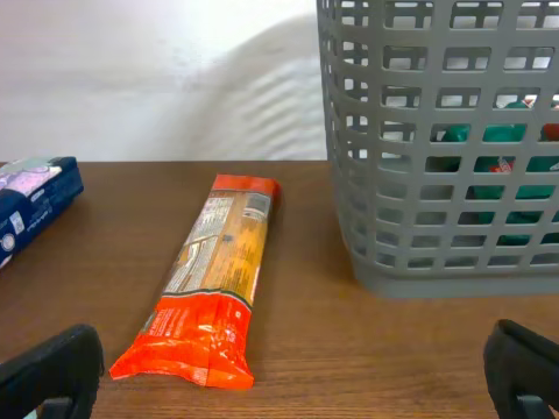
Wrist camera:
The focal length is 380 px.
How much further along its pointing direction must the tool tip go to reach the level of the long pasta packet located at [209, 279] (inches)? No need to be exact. 7in.
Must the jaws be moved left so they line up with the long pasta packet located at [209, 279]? Yep.
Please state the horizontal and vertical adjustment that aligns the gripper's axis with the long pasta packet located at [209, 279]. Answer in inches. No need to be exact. 3in left / 5in down.
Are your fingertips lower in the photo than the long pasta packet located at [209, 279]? Yep.
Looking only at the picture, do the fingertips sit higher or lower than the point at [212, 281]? Lower.
